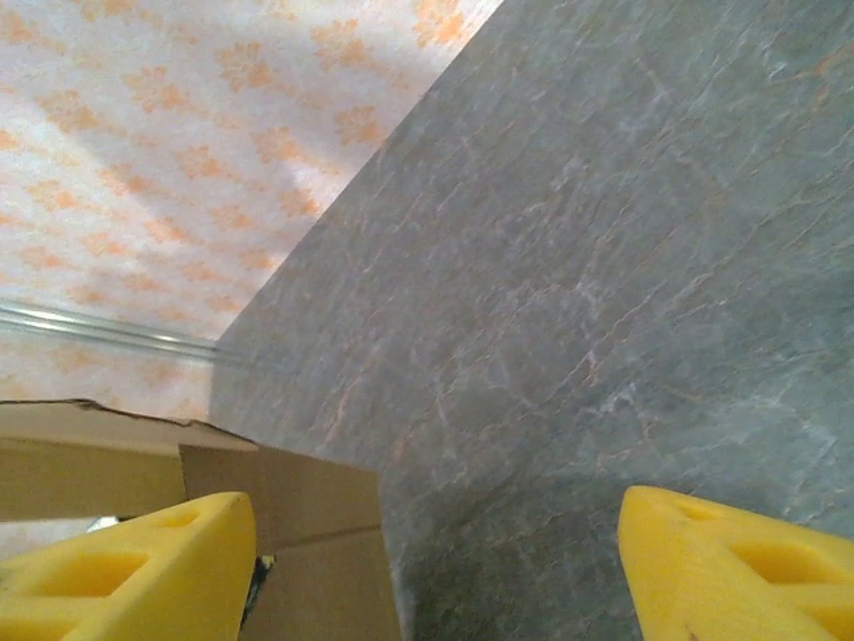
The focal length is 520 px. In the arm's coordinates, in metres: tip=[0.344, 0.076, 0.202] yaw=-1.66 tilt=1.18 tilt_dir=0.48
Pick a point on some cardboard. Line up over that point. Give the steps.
Cardboard: pixel (75, 457)
Spot straight below the gripper: (824, 536)
Error right in the picture ≈ -0.101 m
Error up in the picture ≈ 0.018 m
Picture right, in the arm's axes = (cos(yaw), sin(yaw)) = (cos(-1.66), sin(-1.66)) = (-0.089, -0.996)
Picture up, in the arm's axes = (-sin(yaw), cos(yaw)) = (0.996, -0.089)
Move = error right × picture right + error up × picture up = -0.101 × (-0.089, -0.996) + 0.018 × (0.996, -0.089) = (0.027, 0.099) m
Goal = tip + move = (0.344, 0.076) + (0.027, 0.099) = (0.371, 0.175) m
Length of the move = √(0.027² + 0.099²) = 0.103 m
Lined up already (within 0.02 m)? 0.103 ≥ 0.02, so no
